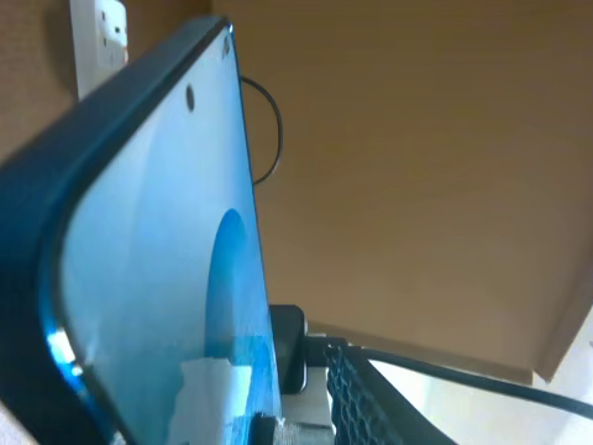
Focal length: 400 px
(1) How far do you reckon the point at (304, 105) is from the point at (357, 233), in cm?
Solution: approx. 27.5 cm
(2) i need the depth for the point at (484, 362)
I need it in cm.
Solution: approx. 90.2 cm
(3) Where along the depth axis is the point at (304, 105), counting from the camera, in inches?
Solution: approx. 29.5 in
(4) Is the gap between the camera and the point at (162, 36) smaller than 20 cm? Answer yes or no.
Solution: no
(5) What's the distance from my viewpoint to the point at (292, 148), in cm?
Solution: approx. 78.5 cm
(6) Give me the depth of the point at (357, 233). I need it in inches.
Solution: approx. 32.7 in
